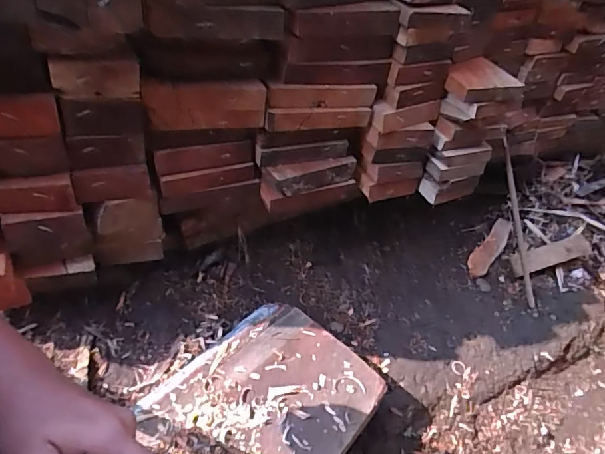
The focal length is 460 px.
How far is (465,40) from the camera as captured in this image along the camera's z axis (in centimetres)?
89.2

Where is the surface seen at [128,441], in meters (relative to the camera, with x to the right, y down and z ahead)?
(-0.119, 0.147, 0.317)

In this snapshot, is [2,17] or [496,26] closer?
[2,17]

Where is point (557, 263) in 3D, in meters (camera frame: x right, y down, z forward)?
(0.669, 0.095, 1.184)

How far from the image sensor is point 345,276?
44.34 inches

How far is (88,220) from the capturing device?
85.8cm

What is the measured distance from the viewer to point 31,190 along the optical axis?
762mm

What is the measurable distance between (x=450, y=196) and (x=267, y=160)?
0.411 m

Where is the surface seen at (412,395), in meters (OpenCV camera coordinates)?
(0.227, 0.348, 0.939)

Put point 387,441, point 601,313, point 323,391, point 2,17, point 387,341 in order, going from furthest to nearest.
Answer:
point 601,313 → point 387,341 → point 387,441 → point 323,391 → point 2,17

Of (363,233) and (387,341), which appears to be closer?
(387,341)

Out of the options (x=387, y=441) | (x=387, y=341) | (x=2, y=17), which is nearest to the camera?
(x=2, y=17)

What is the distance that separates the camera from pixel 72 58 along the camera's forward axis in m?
0.679

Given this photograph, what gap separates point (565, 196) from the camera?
132.2 cm

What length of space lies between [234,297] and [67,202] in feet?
1.310

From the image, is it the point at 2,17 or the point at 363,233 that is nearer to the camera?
the point at 2,17

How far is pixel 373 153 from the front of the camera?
95.4 centimetres

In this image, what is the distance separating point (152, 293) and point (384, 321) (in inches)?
20.85

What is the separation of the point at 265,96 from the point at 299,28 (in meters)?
0.129

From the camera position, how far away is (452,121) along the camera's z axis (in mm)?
923

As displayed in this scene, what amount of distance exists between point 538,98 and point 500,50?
19.2 cm

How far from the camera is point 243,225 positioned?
110.8 centimetres

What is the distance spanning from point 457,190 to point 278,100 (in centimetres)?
44.3
